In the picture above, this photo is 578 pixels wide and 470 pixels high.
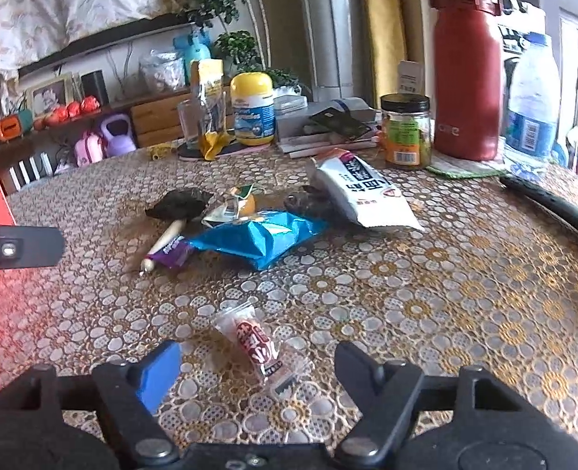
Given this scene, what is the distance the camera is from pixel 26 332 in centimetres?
21.2

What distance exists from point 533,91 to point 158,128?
5.050 ft

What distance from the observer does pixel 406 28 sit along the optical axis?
1.305 meters

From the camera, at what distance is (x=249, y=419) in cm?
15.3

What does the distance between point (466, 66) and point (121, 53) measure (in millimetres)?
1831

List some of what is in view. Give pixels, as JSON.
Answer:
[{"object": "small clear candy packet", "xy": [259, 344]}]

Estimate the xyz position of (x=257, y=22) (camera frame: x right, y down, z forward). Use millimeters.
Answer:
(-132, -1059, 1514)

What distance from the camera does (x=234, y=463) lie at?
5.0 centimetres

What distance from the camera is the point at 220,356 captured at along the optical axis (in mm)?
190

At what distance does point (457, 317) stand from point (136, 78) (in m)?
1.970

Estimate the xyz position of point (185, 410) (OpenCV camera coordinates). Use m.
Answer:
(-0.052, 0.090, 0.159)

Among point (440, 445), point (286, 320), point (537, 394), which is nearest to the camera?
point (440, 445)

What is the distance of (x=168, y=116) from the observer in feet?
4.943

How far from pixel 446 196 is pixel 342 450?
33.6 cm

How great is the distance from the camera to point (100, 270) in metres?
0.279

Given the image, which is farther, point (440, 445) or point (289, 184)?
point (289, 184)

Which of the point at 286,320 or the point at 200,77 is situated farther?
the point at 200,77

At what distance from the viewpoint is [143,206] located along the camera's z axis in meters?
0.384
